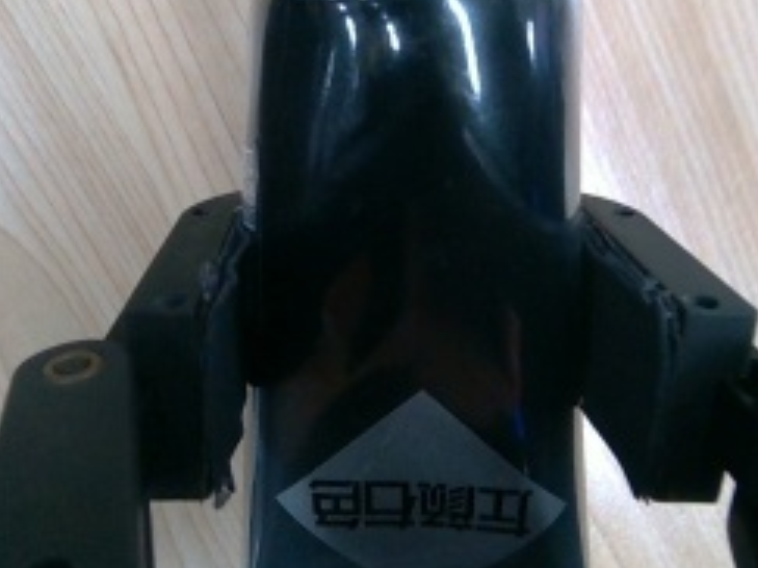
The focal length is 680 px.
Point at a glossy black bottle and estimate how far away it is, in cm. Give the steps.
Position in the image: (416, 191)
Edge pixels: (247, 205), (575, 205)
Apparent size = 575 - 247 = 328 px
True size ~ 4.2 cm
Depth = focal length * true size / apparent size = 680 * 4.2 / 328 = 8.7 cm
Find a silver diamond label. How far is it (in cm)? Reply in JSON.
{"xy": [416, 500], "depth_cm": 8.4}
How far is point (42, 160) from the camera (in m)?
0.187
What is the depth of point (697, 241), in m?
0.194
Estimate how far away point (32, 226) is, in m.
0.187
